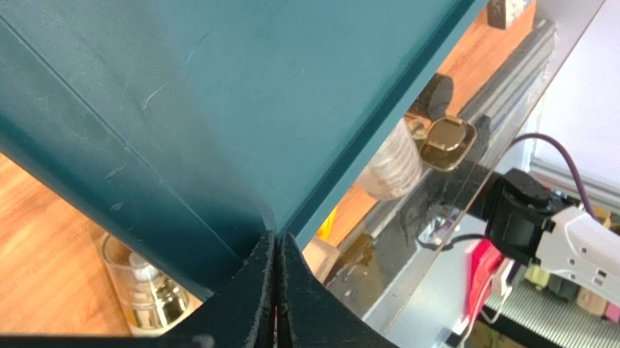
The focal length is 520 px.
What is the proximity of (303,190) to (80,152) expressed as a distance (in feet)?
0.236

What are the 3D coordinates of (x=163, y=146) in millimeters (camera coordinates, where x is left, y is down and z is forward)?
(32, -6, 112)

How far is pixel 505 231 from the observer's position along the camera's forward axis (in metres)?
0.599

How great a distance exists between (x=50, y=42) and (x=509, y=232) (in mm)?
580

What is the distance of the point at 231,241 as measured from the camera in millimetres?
136

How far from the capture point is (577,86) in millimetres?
837

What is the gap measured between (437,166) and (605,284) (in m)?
0.330

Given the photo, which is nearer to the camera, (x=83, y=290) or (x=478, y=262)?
(x=83, y=290)

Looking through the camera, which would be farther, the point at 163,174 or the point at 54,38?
the point at 163,174

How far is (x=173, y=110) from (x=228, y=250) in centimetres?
4.3

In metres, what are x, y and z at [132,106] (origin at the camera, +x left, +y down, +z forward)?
(0.036, -0.014, 0.103)

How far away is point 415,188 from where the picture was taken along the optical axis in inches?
11.64

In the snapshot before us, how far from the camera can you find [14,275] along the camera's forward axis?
0.877ft

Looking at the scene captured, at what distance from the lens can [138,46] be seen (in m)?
0.100

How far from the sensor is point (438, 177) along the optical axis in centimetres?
30.2

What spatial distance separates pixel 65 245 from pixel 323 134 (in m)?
0.202

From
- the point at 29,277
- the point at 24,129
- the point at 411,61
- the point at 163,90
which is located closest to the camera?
the point at 24,129

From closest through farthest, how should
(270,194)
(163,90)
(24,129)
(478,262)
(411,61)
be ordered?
(24,129) → (163,90) → (270,194) → (411,61) → (478,262)

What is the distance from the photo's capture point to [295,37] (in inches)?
5.16

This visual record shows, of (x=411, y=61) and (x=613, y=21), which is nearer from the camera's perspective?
(x=411, y=61)

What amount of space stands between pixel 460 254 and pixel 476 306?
226 millimetres

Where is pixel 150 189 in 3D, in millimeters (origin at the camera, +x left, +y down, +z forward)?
(35, 3, 111)

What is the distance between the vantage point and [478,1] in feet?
0.600
